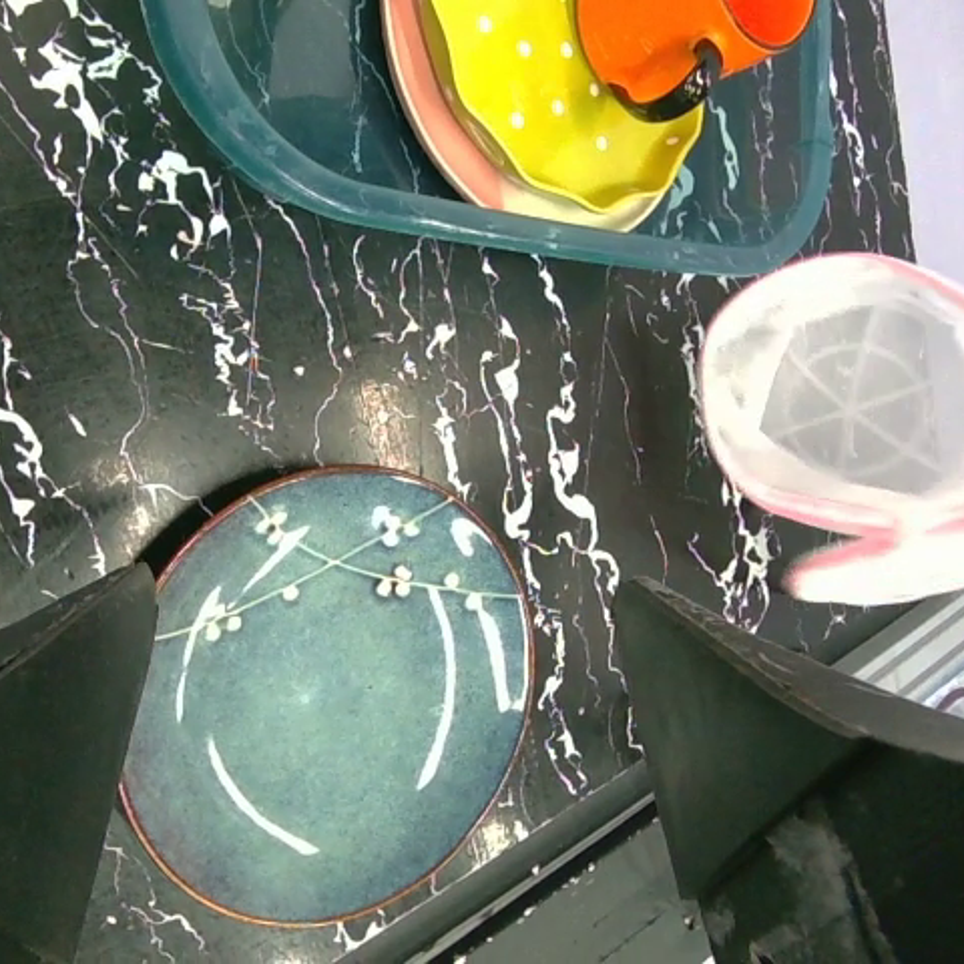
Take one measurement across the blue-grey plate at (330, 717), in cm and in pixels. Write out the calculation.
Actual size ≈ 20.9 cm
Opposite edges: (290, 923), (377, 470)
Size in the image = √((377 - 290)² + (923 - 470)²) = 461 px
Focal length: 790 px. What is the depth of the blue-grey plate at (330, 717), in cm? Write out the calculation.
Depth = focal length · actual size / size in the image = 790 · 20.9 / 461 = 35.8 cm
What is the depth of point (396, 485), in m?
0.368
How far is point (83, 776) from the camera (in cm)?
11.5
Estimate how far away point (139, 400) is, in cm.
33.4
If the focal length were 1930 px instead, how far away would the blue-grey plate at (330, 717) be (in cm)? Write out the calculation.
Depth = focal length · actual size / size in the image = 1930 · 20.9 / 461 = 87.5 cm
